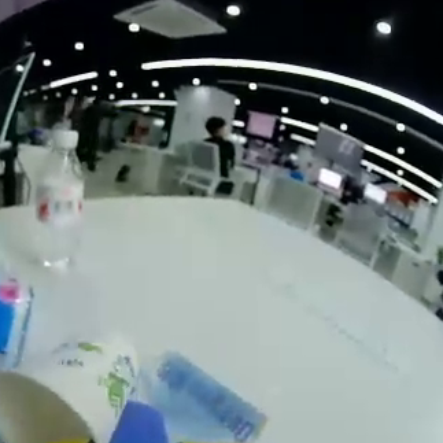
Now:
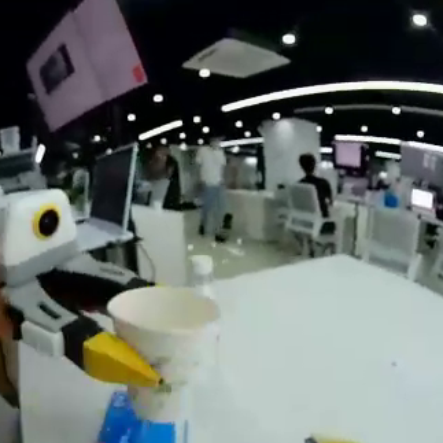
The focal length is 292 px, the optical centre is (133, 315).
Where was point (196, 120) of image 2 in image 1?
[112, 73]
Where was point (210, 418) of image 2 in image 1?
[59, 310]
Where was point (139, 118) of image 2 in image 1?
[54, 65]
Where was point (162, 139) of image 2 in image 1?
[73, 89]
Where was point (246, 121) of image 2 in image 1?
[163, 82]
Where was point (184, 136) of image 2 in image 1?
[96, 89]
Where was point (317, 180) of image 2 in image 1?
[222, 142]
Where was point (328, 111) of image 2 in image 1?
[251, 87]
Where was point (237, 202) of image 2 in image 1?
[137, 156]
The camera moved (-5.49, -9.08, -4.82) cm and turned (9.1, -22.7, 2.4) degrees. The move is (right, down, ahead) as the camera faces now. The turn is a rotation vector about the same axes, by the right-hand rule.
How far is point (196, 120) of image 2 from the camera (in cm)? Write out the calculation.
In image 1: (112, 73)
Lens distortion: too large to triangulate
Estimated depth ≈ 464.8 cm
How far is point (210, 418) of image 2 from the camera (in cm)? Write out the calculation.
In image 1: (59, 310)
Lens distortion: too large to triangulate
Estimated depth ≈ 35.2 cm
